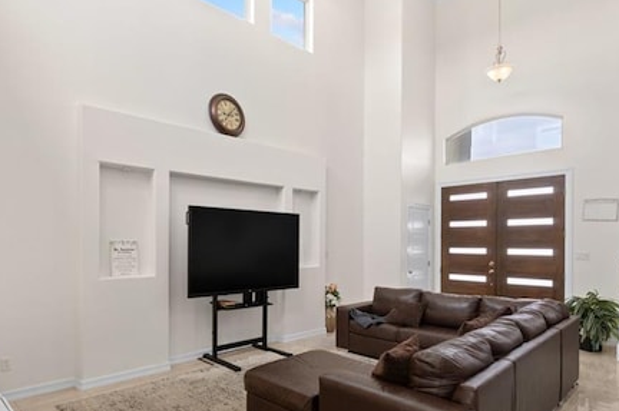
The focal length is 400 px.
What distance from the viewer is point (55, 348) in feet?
11.5

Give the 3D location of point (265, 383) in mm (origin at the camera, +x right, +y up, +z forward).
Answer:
(-326, -1298, 2805)

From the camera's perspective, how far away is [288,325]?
5.70m

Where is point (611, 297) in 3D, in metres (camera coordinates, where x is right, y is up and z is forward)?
(4.14, -1.31, 6.10)

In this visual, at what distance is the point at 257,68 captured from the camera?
5675mm

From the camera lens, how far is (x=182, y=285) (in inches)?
179

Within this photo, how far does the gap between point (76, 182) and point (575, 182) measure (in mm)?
6788

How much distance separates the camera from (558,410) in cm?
358

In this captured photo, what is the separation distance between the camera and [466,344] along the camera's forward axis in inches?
98.3

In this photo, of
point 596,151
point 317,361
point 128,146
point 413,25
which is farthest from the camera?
point 413,25

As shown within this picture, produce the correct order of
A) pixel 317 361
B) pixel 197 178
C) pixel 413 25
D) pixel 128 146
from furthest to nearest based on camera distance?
pixel 413 25 > pixel 197 178 > pixel 128 146 > pixel 317 361

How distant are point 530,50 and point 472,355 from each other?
6.32m

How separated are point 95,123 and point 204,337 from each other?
275 cm

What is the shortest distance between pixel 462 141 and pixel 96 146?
630cm

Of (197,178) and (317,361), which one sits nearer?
(317,361)

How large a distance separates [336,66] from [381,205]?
249cm

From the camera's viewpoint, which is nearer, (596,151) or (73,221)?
(73,221)

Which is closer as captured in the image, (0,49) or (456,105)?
(0,49)

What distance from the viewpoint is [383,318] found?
5.25 meters

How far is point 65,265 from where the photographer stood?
11.9 ft

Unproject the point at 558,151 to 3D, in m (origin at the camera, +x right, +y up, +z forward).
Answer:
(3.72, 0.79, 6.74)

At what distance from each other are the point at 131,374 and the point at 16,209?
1.97m

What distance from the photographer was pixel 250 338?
5.23 meters
